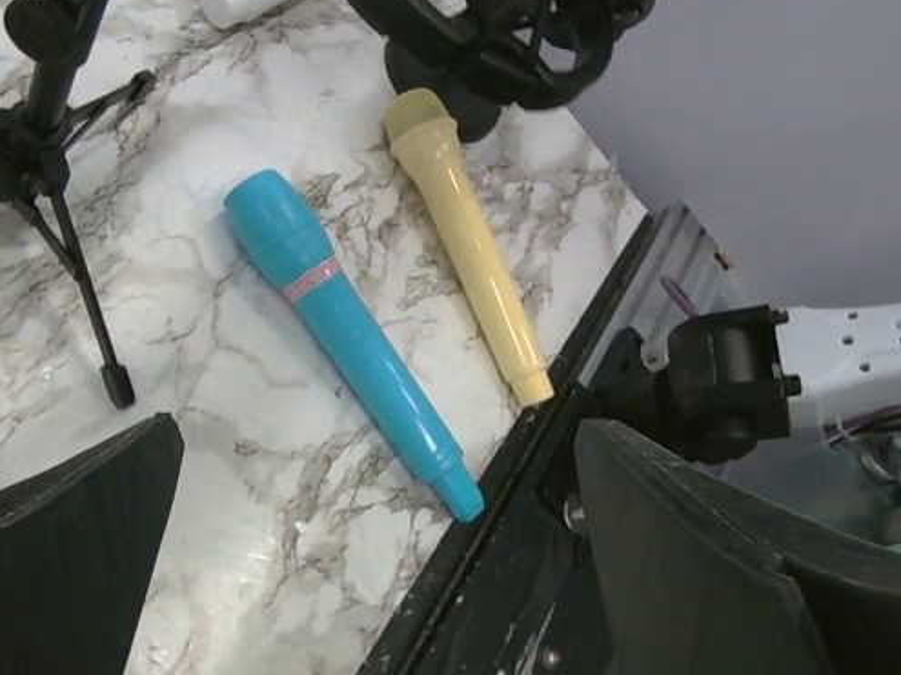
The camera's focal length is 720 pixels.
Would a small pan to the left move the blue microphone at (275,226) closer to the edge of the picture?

no

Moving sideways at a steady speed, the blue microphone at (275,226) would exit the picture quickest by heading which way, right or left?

left

